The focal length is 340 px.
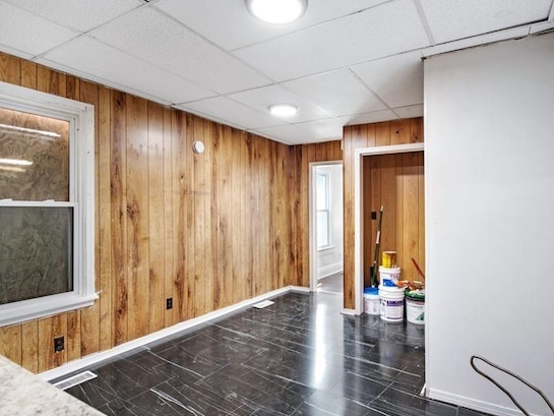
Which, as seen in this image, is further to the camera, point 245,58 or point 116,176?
point 116,176

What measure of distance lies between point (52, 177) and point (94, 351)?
148 centimetres

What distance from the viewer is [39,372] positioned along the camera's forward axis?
2.59 meters

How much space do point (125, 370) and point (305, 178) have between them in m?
3.68

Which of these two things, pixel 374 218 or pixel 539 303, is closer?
pixel 539 303

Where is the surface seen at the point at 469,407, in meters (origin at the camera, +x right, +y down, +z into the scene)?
(1.26, 1.30, 2.14)

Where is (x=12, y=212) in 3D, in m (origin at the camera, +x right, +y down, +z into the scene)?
(-1.90, 0.03, 2.53)

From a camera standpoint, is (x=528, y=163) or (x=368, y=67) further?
(x=368, y=67)

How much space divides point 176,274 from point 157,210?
28.6 inches

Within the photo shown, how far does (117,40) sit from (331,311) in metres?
3.68

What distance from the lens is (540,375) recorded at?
6.40 ft

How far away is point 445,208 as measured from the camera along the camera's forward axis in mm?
2274

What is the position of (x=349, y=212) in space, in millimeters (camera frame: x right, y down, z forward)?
(932, 52, 4300)

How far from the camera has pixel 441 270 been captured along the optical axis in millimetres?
2281

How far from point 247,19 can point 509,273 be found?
219 centimetres

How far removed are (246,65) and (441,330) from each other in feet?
7.68

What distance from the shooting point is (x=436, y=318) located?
2.28 meters

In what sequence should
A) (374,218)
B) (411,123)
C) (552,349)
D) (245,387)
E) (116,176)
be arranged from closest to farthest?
(552,349)
(245,387)
(116,176)
(411,123)
(374,218)

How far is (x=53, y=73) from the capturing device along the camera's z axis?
8.85 feet

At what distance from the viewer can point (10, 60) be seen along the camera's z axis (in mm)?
2461

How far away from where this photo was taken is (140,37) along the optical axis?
213cm

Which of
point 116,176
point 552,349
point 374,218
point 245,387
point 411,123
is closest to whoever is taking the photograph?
point 552,349

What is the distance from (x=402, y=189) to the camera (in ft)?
14.8
